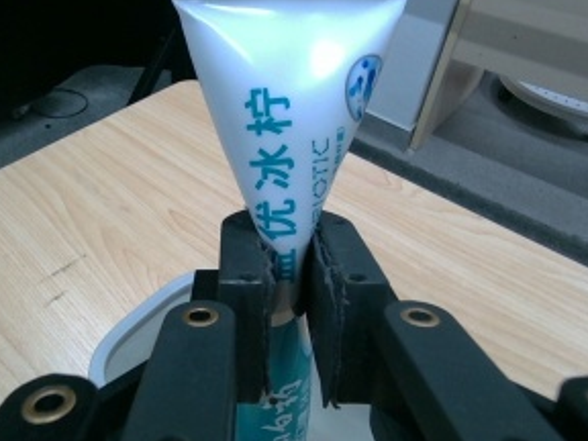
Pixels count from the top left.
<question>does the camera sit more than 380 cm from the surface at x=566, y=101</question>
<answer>No</answer>
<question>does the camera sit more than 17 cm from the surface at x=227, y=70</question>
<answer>No</answer>
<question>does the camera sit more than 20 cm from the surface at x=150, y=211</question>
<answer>Yes</answer>
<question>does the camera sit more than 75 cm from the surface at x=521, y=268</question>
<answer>No</answer>
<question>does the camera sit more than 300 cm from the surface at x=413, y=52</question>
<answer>No</answer>
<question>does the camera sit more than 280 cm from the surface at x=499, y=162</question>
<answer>No</answer>
